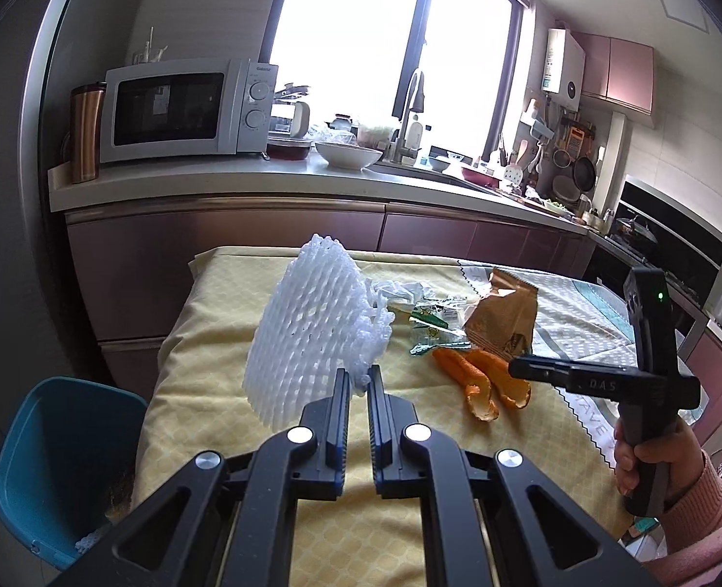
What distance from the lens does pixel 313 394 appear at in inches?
5.12

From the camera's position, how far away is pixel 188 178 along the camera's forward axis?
1.479ft

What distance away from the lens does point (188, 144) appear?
548 mm

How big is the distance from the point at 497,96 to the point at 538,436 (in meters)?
1.898

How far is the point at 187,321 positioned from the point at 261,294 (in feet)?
0.296

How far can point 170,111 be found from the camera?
19.33 inches

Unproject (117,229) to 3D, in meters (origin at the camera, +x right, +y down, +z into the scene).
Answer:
(-0.466, -0.125, 0.424)

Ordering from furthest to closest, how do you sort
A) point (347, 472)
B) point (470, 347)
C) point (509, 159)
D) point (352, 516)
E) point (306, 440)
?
1. point (509, 159)
2. point (470, 347)
3. point (347, 472)
4. point (352, 516)
5. point (306, 440)

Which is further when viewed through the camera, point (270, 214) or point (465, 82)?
point (465, 82)

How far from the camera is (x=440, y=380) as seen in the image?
257mm

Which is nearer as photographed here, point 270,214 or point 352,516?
point 352,516

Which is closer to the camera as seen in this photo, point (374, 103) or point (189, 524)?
point (189, 524)

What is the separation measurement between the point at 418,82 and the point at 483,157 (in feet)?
3.035

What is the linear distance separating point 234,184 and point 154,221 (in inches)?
6.80

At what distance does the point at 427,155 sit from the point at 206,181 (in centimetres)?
108.5

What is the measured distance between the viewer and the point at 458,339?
0.940 ft

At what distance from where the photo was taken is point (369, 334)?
0.139 m

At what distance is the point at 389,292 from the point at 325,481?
0.262 meters

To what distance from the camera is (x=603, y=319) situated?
0.459 meters

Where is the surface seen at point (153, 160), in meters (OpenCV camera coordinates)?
(-0.503, -0.328, 0.544)

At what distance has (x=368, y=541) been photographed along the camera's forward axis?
12.7 cm

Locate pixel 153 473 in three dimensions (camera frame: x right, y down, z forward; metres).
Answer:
(-0.126, 0.110, 0.124)

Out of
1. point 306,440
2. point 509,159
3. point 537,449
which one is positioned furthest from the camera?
point 509,159
